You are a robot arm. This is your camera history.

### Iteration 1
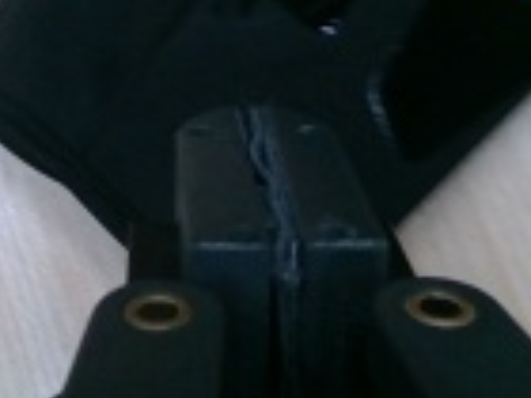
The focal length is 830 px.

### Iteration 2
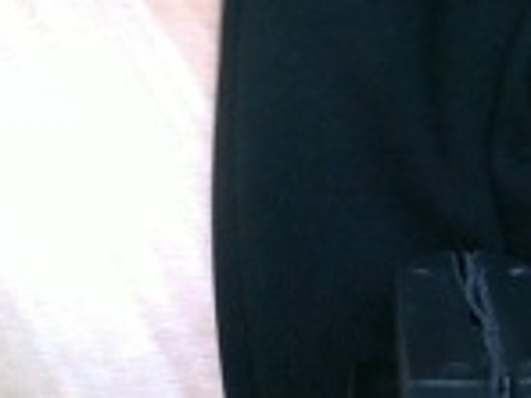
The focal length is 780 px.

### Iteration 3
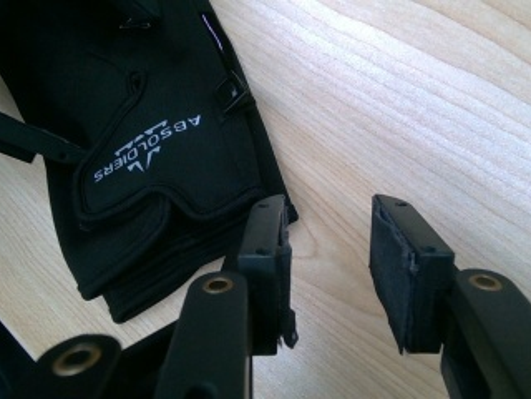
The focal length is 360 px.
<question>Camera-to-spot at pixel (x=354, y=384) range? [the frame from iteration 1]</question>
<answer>8 centimetres</answer>
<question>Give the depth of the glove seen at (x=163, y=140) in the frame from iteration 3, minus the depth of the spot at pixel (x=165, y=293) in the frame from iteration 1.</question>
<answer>8 centimetres</answer>
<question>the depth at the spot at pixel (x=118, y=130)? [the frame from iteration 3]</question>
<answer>16 centimetres</answer>
